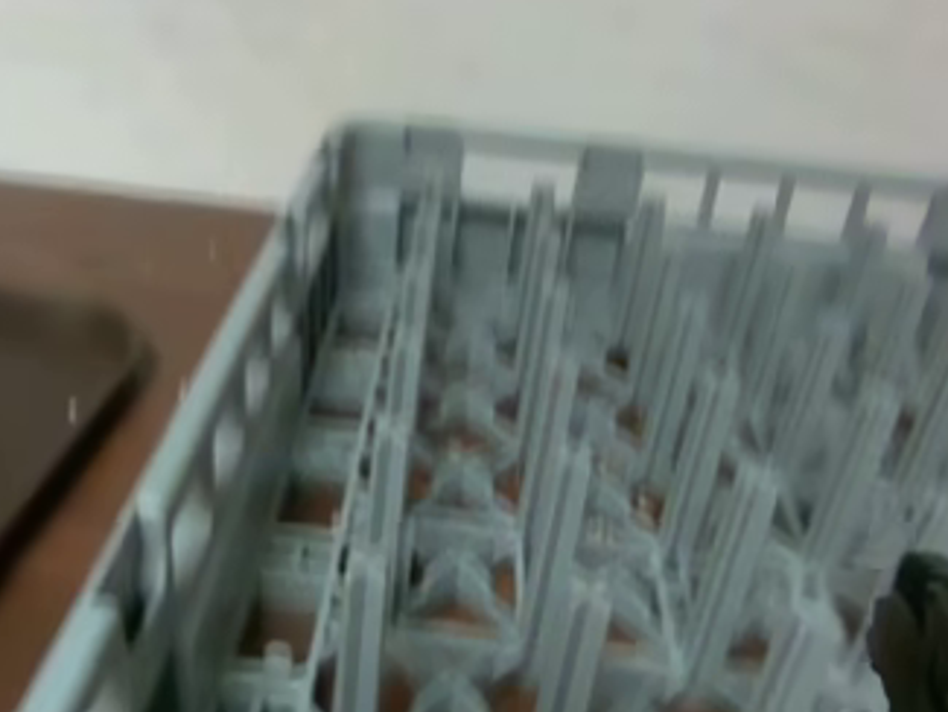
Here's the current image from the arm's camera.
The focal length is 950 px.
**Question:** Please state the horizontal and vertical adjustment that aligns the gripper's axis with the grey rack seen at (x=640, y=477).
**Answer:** Move 100 millimetres right and 159 millimetres down.

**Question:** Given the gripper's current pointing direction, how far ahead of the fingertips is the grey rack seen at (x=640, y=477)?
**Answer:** About 253 millimetres.

